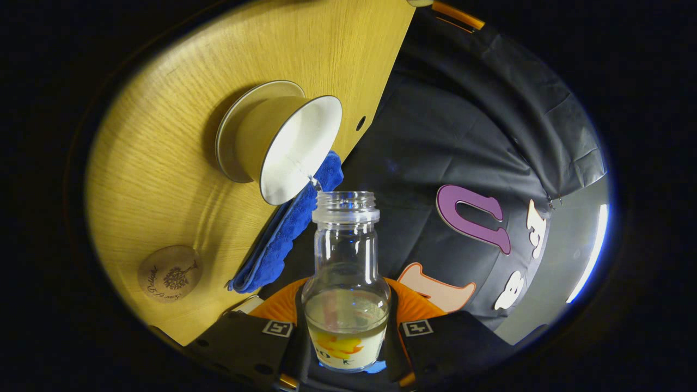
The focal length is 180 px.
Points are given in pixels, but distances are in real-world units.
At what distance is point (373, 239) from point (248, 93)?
14.6 cm

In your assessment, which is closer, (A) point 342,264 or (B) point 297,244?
(A) point 342,264

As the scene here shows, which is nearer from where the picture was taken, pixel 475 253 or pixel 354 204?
pixel 354 204

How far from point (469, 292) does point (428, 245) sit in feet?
0.973

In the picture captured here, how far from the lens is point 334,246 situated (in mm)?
93

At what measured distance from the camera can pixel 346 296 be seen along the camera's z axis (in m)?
0.083

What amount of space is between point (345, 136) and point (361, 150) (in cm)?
14.3

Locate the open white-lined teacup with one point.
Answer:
(297,149)

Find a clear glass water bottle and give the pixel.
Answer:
[347, 256]

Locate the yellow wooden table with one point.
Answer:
[158,163]

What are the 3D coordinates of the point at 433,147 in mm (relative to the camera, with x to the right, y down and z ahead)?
(302, -211, 539)

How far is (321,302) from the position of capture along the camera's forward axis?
8.3 centimetres

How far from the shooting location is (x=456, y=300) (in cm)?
43.6

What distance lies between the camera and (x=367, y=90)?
38.1 cm

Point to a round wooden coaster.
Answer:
(170,273)

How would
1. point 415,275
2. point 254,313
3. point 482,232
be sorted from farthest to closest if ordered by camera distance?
point 415,275, point 482,232, point 254,313

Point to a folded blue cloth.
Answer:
(286, 231)

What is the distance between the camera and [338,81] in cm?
24.3

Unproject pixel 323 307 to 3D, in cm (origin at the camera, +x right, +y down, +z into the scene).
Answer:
(-1.4, 6.9, 8.0)

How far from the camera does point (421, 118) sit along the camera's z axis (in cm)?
54.9

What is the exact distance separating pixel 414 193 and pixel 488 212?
0.306 metres

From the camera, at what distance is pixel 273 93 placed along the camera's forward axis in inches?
4.51
